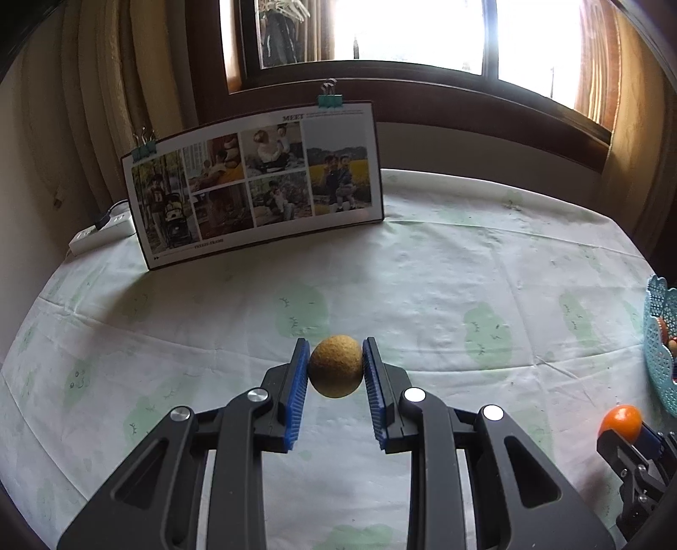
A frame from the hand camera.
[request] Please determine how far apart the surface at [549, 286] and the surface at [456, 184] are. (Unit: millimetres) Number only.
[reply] 205
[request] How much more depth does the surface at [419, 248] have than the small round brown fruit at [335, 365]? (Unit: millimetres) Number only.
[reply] 154
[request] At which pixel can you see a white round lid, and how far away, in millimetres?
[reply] not in view
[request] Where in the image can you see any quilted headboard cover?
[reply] can't see any quilted headboard cover
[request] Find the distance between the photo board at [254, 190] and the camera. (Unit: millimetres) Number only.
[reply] 255
